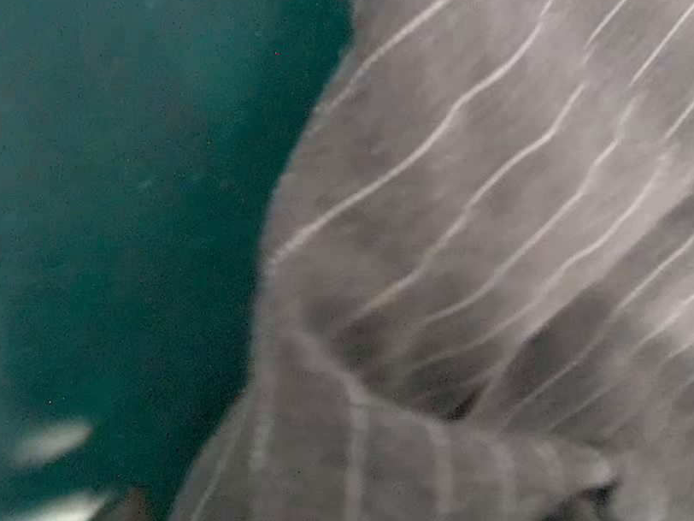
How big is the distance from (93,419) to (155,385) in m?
0.011

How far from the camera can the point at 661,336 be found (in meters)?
0.142

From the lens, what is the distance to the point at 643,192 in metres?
0.129

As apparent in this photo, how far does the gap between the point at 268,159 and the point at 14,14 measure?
44 millimetres

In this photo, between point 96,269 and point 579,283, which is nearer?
point 96,269

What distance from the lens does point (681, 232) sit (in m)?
0.140

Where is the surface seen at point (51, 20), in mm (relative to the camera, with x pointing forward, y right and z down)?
(83, -44, -34)

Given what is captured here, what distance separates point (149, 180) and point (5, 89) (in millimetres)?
24

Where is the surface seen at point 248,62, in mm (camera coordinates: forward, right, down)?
(96, -17, -32)

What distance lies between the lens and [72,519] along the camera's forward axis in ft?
0.345

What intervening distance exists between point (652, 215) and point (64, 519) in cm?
13.4

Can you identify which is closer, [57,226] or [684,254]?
[57,226]

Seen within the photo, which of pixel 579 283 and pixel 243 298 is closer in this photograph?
pixel 243 298

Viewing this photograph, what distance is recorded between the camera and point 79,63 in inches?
3.40

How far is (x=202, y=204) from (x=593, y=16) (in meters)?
0.088

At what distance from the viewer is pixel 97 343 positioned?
0.324 ft

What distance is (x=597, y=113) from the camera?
0.389ft

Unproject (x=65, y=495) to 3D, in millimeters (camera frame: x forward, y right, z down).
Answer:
(103, -48, 37)

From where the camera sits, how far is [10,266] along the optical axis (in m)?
0.090

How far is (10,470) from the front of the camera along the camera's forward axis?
98mm

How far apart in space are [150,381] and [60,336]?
0.017 meters
